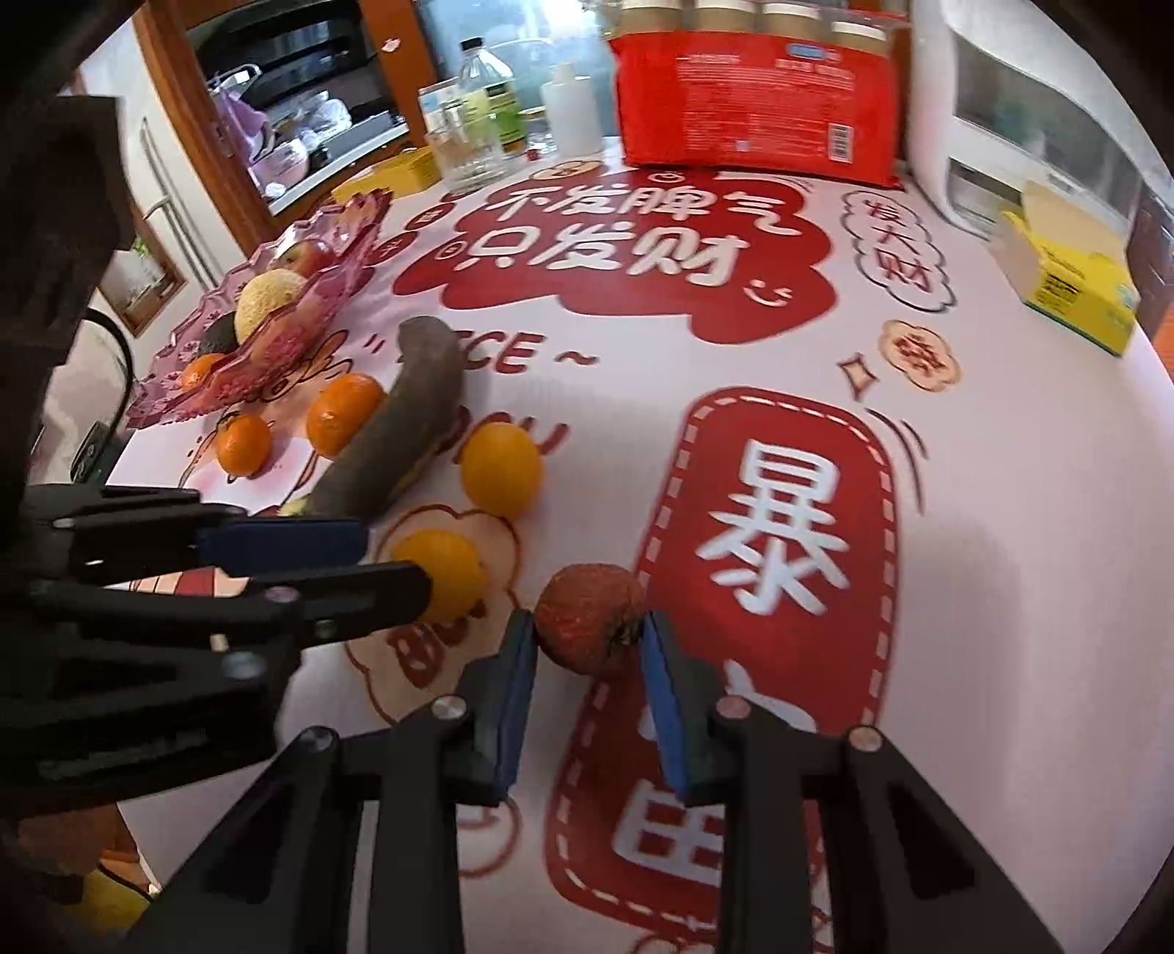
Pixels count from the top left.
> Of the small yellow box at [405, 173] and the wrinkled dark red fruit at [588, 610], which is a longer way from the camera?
The small yellow box.
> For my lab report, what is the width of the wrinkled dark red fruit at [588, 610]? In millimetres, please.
28 mm.
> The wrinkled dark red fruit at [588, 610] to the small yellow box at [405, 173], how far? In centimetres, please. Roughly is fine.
62 cm.
